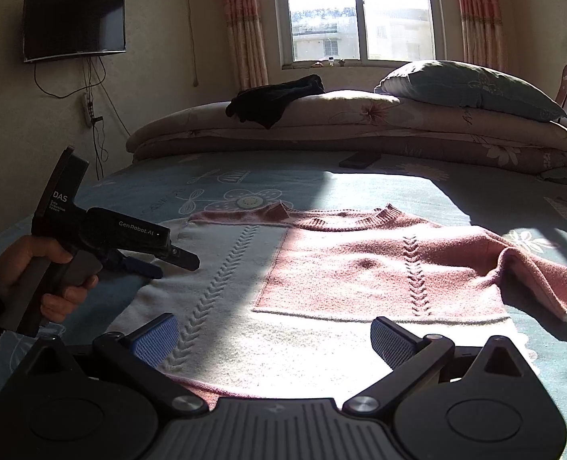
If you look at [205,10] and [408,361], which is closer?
[408,361]

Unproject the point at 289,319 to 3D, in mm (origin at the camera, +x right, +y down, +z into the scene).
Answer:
(6, 88, 284)

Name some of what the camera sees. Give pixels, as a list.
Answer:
- pink sleeve (543,277)

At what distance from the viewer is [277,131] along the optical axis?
999 millimetres

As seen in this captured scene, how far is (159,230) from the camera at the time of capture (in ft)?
0.84

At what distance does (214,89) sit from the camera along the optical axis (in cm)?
243.9

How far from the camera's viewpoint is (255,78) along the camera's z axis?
233.4cm

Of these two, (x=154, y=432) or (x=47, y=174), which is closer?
(x=154, y=432)

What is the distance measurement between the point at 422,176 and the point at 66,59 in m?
1.79

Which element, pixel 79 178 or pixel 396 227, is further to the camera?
pixel 396 227

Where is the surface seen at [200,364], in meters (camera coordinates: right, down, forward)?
(-0.075, 0.120, 0.242)

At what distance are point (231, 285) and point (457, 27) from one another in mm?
2651

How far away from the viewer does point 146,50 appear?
5.559ft

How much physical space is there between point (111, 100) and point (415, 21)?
95.49 inches

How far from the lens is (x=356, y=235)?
1.390ft

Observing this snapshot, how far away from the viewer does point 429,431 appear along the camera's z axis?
0.139 feet

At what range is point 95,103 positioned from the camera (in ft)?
4.60

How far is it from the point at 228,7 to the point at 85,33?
4.747 ft
